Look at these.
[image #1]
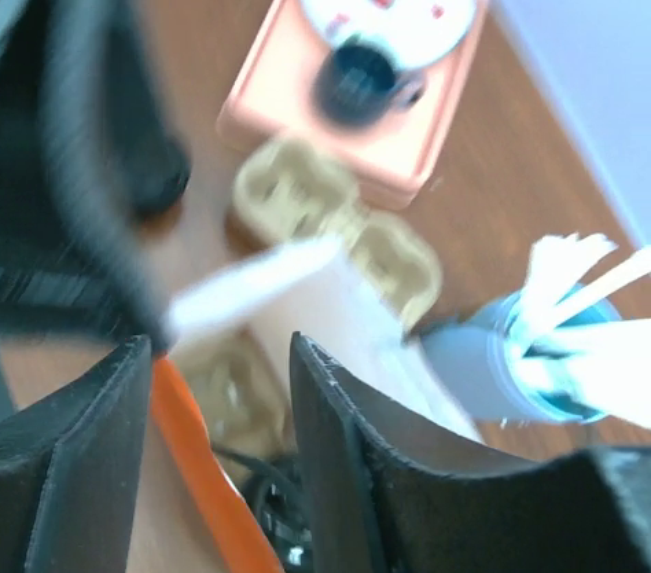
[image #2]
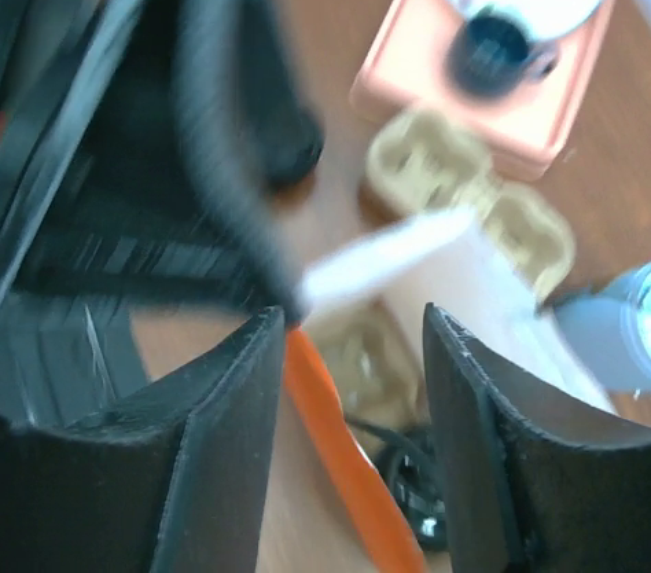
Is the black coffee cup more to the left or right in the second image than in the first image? Right.
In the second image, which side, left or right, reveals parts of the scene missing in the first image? Left.
